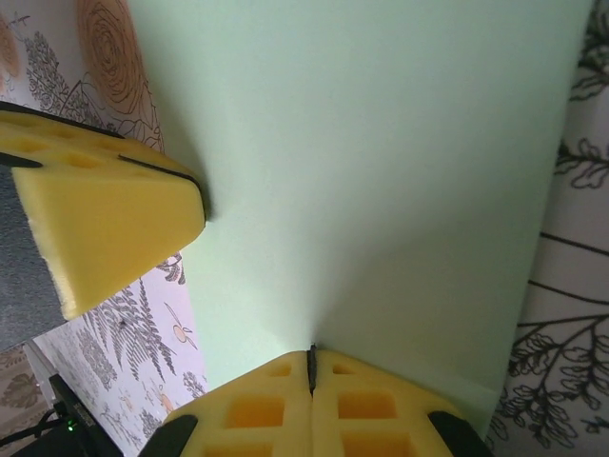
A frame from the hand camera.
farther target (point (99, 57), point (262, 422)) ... point (99, 57)
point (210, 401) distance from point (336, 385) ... 0.9 inches
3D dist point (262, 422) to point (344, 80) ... 2.6 inches
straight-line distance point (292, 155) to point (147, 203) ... 1.5 inches
